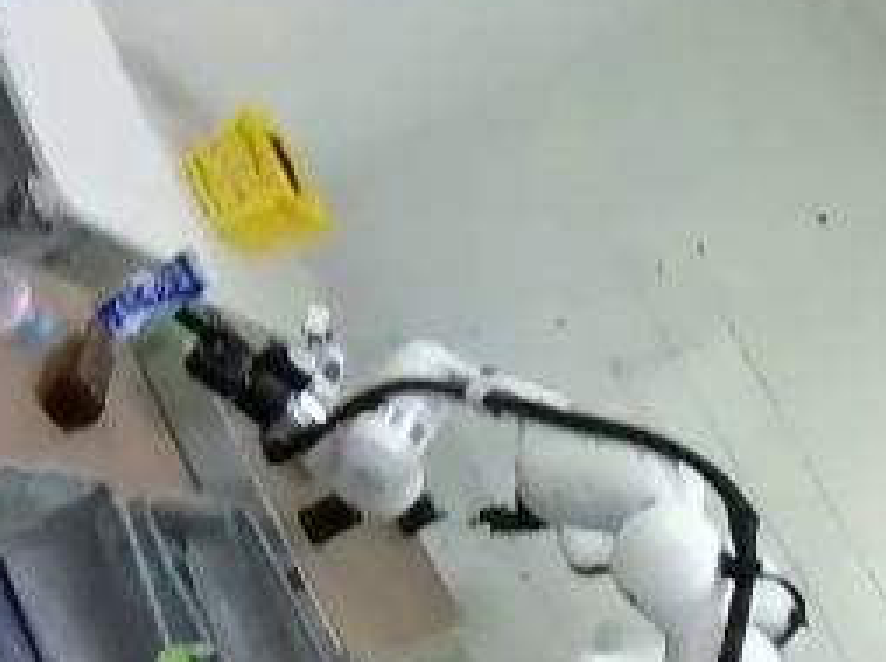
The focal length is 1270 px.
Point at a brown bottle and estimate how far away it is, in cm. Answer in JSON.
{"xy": [75, 376], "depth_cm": 111.7}
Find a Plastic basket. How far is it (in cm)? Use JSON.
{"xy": [260, 201], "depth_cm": 245.6}
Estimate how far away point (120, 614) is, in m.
0.865
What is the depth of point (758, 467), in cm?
369.5
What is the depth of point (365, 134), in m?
3.748
